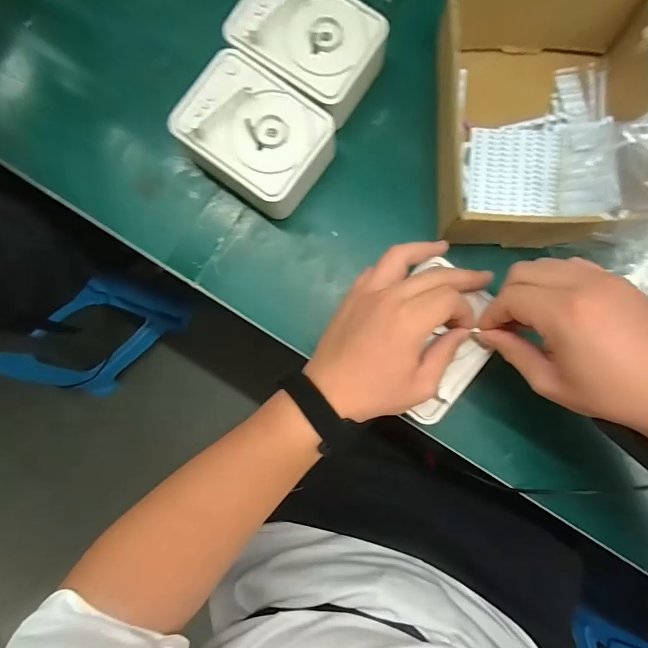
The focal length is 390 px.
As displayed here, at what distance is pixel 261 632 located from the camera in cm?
33.5

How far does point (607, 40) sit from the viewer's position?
14.79 inches

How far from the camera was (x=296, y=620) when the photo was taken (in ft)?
1.108

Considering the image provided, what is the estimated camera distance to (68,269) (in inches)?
24.06

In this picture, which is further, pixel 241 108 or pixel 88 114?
pixel 88 114

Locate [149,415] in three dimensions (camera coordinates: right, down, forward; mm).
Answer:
(-529, 285, 1191)

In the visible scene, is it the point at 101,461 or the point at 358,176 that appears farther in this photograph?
the point at 101,461

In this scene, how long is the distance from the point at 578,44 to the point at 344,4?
224 millimetres

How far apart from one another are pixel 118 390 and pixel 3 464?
1.417 feet

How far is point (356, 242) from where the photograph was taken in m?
0.392

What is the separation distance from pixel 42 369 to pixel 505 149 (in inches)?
40.93

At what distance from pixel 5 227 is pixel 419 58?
1.790 feet

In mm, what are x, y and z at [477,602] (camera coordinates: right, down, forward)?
(159, 287, 376)

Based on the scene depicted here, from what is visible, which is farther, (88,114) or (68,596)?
(88,114)

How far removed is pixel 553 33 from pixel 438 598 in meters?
0.545

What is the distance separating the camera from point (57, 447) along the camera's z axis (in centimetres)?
101.2

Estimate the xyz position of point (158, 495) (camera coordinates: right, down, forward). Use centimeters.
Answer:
(-12.8, 13.5, 30.0)

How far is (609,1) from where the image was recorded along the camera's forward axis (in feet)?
1.163

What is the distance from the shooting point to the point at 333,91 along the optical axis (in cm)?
36.6

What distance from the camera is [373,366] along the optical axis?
0.277 metres

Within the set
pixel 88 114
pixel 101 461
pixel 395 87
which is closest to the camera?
pixel 395 87

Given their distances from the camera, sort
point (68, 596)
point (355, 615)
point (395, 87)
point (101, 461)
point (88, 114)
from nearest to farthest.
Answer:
point (68, 596) → point (355, 615) → point (395, 87) → point (88, 114) → point (101, 461)

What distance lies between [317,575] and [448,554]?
0.535 feet
